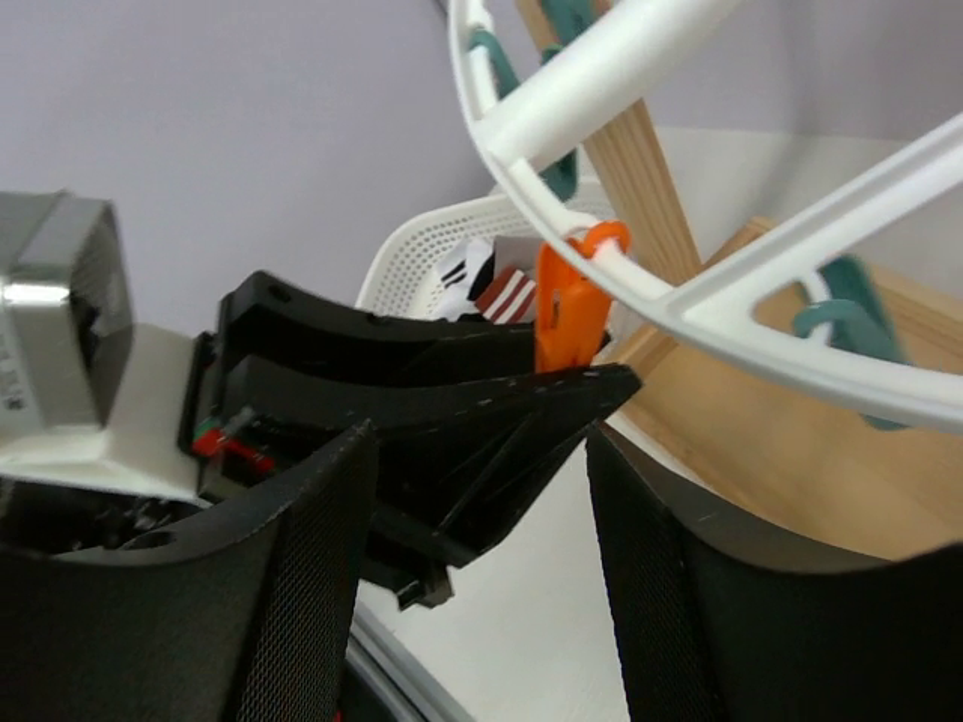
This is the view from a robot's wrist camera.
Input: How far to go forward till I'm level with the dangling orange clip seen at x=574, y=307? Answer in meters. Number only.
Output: 0.042
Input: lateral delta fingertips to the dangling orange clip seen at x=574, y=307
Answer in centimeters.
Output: right 2.7
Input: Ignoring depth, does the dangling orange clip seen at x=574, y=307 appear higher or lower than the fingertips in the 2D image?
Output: higher
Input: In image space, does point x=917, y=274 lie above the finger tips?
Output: yes
